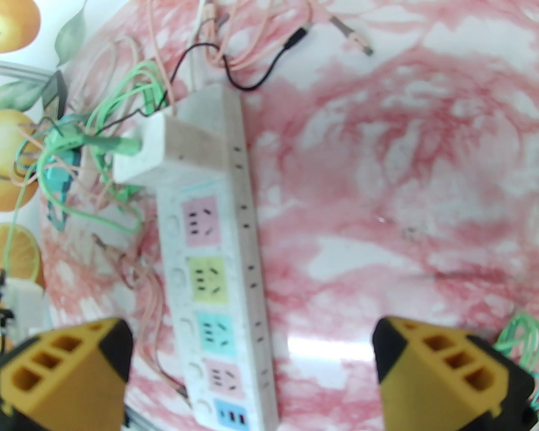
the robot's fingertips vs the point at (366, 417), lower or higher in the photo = Higher.
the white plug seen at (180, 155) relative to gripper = Left by 4.2cm, up by 4.1cm, forward by 8.7cm.
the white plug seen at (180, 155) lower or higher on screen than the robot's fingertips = Higher.
